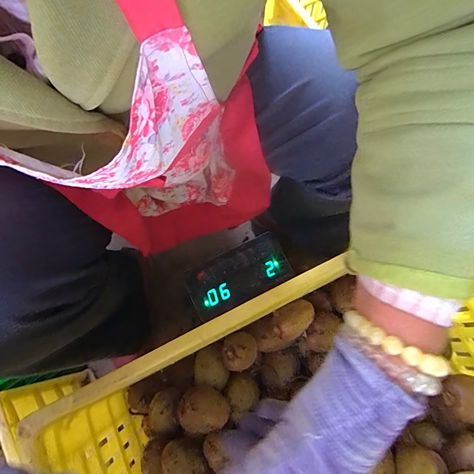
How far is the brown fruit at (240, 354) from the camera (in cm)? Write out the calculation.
Edges: (240, 331), (240, 372)
Actual span ≈ 5.6 cm
Apparent span = 372 - 331 = 41 px
Focal length ≈ 310 px
Depth = focal length * actual span / apparent span = 310 * 5.6 / 41 = 42.3 cm
